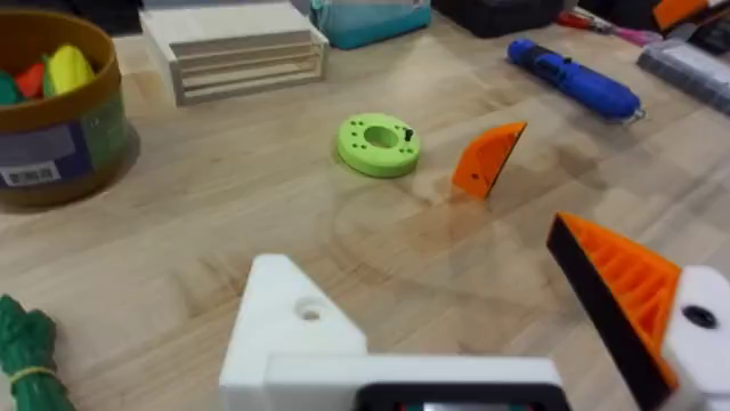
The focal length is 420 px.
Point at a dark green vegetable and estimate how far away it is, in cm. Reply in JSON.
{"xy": [27, 354], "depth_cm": 23.4}
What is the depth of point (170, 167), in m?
0.384
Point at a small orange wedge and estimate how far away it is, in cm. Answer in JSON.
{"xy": [488, 159], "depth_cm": 39.7}
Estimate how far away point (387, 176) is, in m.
0.421
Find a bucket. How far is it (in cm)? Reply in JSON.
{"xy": [51, 126], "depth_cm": 28.1}
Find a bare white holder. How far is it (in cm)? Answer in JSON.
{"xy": [290, 325], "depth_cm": 10.4}
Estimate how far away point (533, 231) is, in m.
0.407
